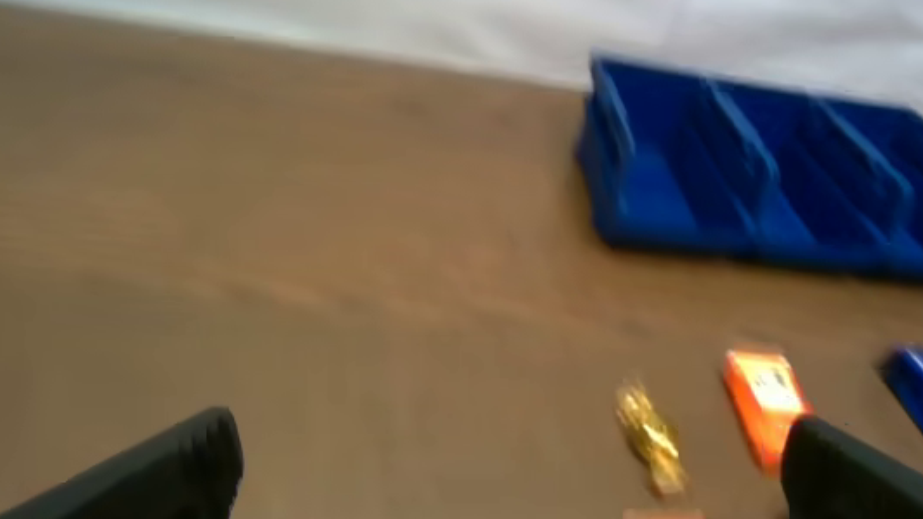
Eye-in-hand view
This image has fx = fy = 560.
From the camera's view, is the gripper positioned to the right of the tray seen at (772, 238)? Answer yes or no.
No.
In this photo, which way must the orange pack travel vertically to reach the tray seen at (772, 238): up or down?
Up.
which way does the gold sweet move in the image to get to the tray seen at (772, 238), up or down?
Up.
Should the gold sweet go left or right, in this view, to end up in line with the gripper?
Left.
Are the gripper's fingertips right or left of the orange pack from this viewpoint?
Left.
